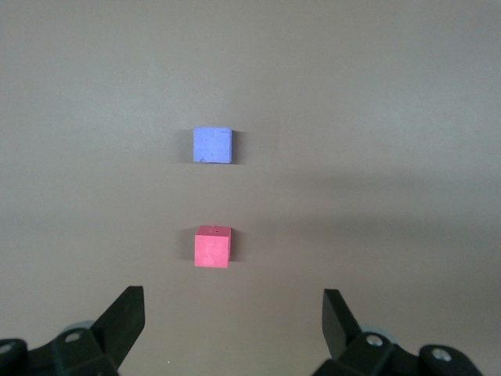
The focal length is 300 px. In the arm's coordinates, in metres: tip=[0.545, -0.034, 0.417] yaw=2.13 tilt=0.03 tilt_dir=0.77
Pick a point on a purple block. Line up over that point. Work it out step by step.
Purple block: at (211, 146)
Going straight down, the gripper lands at: (246, 198)
Offset right in the picture: about -0.056 m
Offset up in the picture: about 0.097 m
Picture right, in the arm's axes = (cos(yaw), sin(yaw)) = (cos(2.13), sin(2.13)) = (-0.531, 0.848)
Picture up, in the arm's axes = (-sin(yaw), cos(yaw)) = (-0.848, -0.531)
Move = offset right * picture right + offset up * picture up = -0.056 * (-0.531, 0.848) + 0.097 * (-0.848, -0.531) = (-0.053, -0.099) m
Target = tip + move = (0.545, -0.034) + (-0.053, -0.099) = (0.492, -0.133) m
Length of the move = sqrt((-0.053)^2 + (-0.099)^2) = 0.112 m
Lined up before the move (within 0.02 m)? 0.112 >= 0.02, so no
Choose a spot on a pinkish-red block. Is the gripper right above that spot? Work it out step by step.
Pinkish-red block: at (213, 247)
Going straight down, the gripper lands at: (246, 198)
Offset right in the picture: about -0.060 m
Offset up in the picture: about -0.079 m
Picture right, in the arm's axes = (cos(yaw), sin(yaw)) = (cos(2.13), sin(2.13)) = (-0.531, 0.848)
Picture up, in the arm's axes = (-sin(yaw), cos(yaw)) = (-0.848, -0.531)
Move = offset right * picture right + offset up * picture up = -0.060 * (-0.531, 0.848) + (-0.079) * (-0.848, -0.531) = (0.099, -0.009) m
Target = tip + move = (0.545, -0.034) + (0.099, -0.009) = (0.644, -0.043) m
Length of the move = sqrt(0.099^2 + (-0.009)^2) = 0.099 m
Lined up (within 0.02 m)? 0.099 >= 0.02, so no
